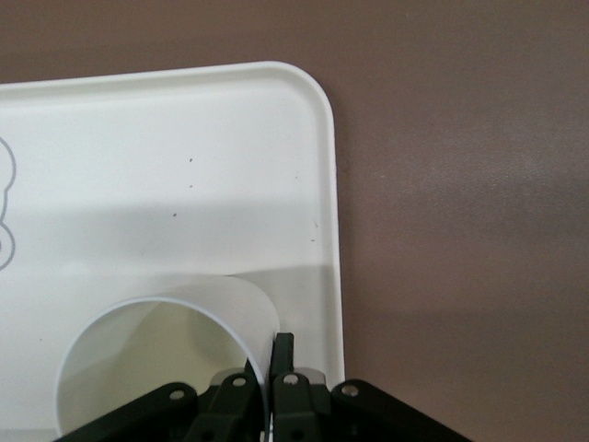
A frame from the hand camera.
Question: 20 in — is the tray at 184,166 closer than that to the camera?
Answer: Yes

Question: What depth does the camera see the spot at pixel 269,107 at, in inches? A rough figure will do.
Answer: About 7 in

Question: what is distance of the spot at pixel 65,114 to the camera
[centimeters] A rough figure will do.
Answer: About 20 cm

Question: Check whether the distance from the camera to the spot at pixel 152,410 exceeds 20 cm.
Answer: No

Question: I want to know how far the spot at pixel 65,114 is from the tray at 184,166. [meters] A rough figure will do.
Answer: About 0.08 m

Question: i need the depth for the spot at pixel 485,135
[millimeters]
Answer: About 187 mm

